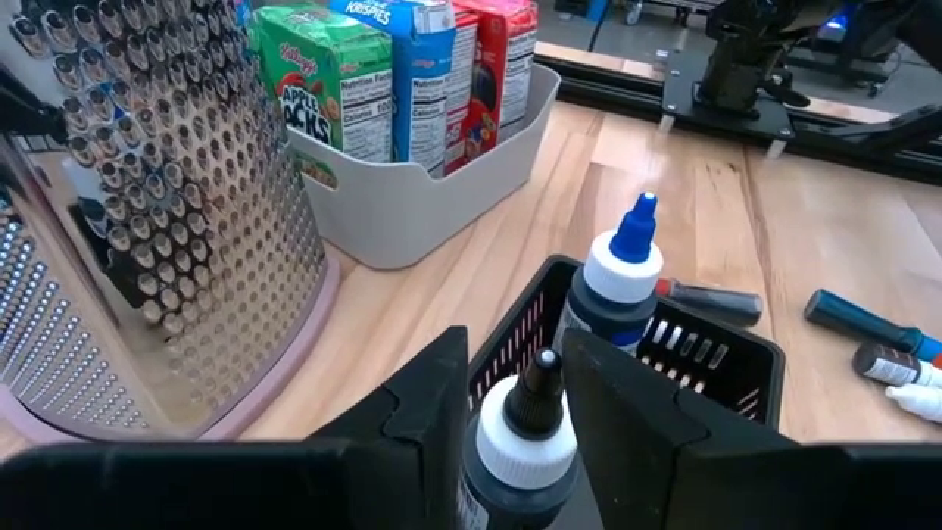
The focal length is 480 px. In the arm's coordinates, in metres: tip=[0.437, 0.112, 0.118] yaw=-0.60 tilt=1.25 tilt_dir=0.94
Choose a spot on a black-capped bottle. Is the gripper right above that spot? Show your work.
Black-capped bottle: at (523, 443)
Spot straight below the gripper: (510, 393)
Error right in the picture ≈ 0.004 m
Error up in the picture ≈ -0.007 m
Picture right, in the arm's axes = (cos(yaw), sin(yaw)) = (cos(-0.60), sin(-0.60)) = (0.825, -0.565)
Picture up, in the arm's axes = (-sin(yaw), cos(yaw)) = (0.565, 0.825)
Move = error right × picture right + error up × picture up = 0.004 × (0.825, -0.565) + (-0.007) × (0.565, 0.825) = (-0.001, -0.008) m
Target = tip + move = (0.437, 0.112) + (-0.001, -0.008) = (0.436, 0.104) m
Distance to move = √((-0.001)² + (-0.008)²) = 0.008 m
Lined up (within 0.02 m)? 0.008 < 0.02, so yes
